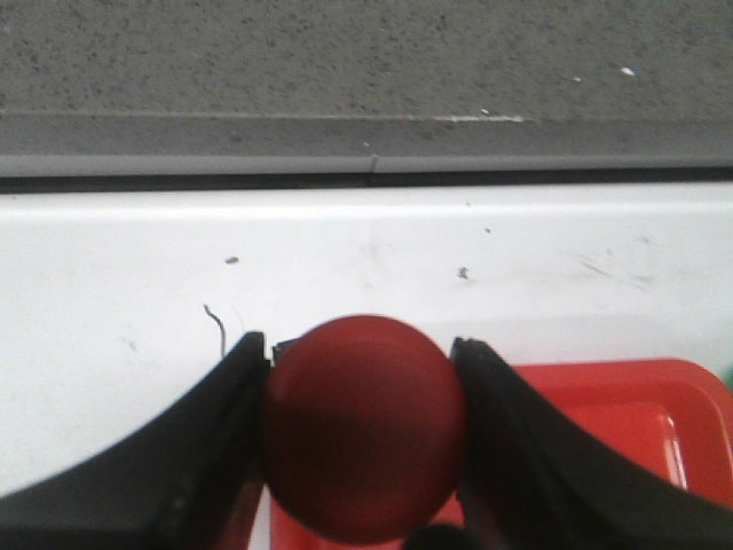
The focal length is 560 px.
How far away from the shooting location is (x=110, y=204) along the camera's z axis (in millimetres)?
350

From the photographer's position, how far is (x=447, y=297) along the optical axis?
1.162 ft

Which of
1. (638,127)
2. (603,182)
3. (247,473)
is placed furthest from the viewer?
(603,182)

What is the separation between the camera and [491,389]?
3.80 inches

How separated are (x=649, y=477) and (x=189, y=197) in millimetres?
328

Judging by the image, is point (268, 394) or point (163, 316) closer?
point (268, 394)

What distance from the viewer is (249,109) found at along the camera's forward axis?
0.275 meters

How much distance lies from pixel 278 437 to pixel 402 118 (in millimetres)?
213

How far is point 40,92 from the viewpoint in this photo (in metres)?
0.265

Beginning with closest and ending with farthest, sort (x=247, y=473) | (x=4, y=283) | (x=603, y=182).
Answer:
(x=247, y=473)
(x=4, y=283)
(x=603, y=182)

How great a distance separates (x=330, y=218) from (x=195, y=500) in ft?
0.981

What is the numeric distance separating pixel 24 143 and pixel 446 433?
276 mm

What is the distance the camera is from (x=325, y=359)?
0.333 feet

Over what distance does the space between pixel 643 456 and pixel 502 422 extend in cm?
29.4

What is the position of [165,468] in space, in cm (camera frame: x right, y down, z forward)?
(-2.5, 2.7, 7.1)

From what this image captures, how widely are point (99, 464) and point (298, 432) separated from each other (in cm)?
3.5

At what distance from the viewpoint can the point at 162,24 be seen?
28.4 centimetres

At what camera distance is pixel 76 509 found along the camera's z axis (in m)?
0.062

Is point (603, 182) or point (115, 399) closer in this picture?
point (115, 399)

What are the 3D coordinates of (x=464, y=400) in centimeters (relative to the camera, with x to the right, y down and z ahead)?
(1.8, 2.8, 10.6)

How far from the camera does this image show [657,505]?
0.066 metres

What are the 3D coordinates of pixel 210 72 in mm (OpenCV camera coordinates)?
(-78, -87, 279)
